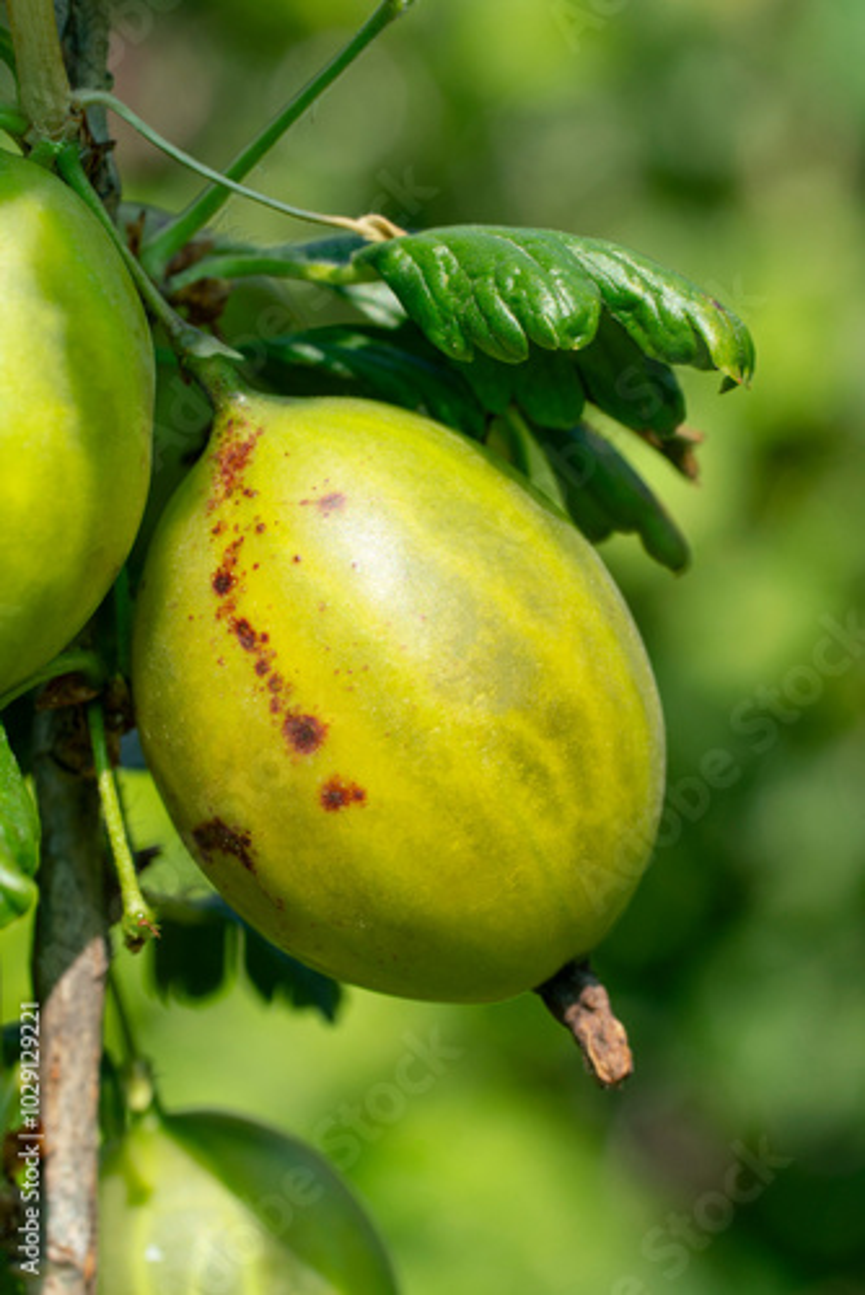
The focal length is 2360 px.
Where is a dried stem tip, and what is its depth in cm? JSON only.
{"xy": [589, 1021], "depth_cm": 9.2}
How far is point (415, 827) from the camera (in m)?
0.09
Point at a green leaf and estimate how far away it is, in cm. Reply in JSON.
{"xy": [552, 299], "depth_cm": 8.6}
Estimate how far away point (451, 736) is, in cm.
8.6
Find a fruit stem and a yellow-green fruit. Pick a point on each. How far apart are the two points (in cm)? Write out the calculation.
Fruit stem: at (216, 177), depth ≈ 9.1 cm
Yellow-green fruit: at (392, 703), depth ≈ 8.6 cm
Difference across the image ≈ 2.1 cm
Depth difference = 9.1 − 8.6 = 0.5 cm
Total distance = √(difference across the image² + depth difference²) = √(2.1² + 0.5²) = 2.2 cm
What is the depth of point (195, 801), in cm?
8.9
